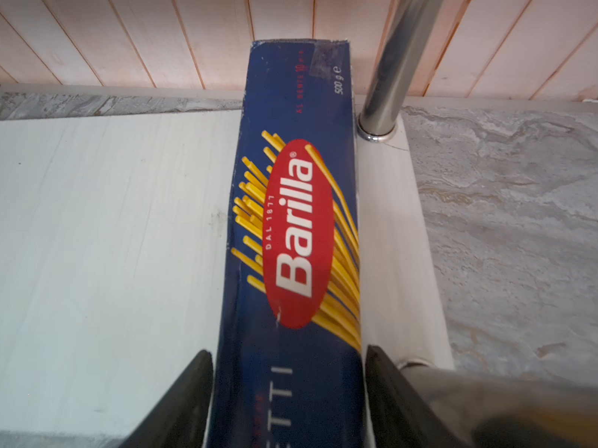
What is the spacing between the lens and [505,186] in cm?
24.3

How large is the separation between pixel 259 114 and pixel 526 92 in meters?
0.333

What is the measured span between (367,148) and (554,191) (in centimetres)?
19.4

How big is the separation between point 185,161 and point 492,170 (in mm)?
277

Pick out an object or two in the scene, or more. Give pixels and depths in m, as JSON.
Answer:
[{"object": "spaghetti box", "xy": [294, 232], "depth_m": 0.112}]

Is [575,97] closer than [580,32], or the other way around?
[580,32]

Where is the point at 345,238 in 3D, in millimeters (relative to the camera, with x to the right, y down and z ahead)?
(20, 6, 113)

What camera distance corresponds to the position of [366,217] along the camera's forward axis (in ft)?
0.527

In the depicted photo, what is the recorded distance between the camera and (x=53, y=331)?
138 millimetres

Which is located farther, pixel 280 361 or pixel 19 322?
pixel 19 322

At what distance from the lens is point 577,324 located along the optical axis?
0.200m

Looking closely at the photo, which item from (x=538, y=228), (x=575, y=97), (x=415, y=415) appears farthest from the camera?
(x=575, y=97)

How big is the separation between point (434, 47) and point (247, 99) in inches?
9.03

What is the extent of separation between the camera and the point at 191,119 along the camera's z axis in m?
0.193

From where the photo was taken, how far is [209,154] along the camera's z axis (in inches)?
7.14

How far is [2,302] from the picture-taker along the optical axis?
0.472 feet

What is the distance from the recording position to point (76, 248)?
0.512ft

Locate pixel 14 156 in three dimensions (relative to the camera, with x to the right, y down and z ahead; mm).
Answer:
(-224, -50, 184)
